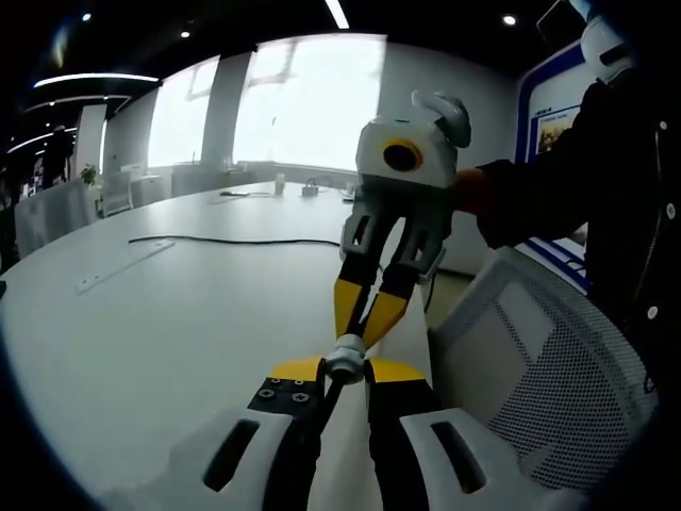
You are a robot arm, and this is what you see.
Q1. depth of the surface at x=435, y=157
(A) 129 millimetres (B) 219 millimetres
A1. (A)

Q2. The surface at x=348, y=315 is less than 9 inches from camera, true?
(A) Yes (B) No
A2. (A)

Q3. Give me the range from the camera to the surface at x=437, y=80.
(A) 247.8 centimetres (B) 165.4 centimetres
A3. (B)

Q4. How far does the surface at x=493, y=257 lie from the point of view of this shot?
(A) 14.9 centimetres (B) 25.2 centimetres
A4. (B)

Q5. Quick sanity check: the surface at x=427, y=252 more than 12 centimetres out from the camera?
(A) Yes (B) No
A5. (A)

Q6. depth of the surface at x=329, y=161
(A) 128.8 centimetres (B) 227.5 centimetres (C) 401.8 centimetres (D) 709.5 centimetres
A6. (B)

